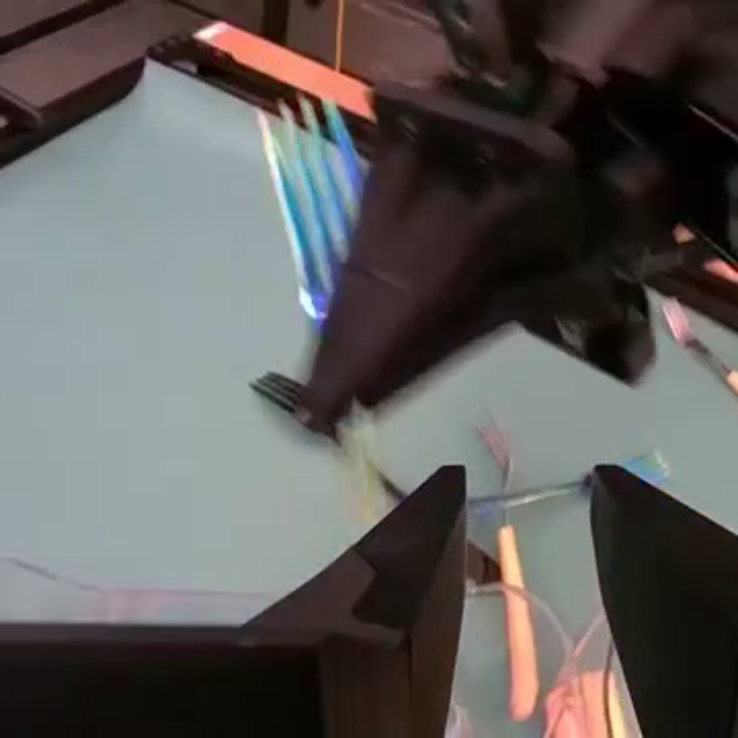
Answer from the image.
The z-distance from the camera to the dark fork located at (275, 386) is 450 mm.
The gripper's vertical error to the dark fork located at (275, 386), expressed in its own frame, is 105 mm down.
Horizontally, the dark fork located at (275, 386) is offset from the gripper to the left.
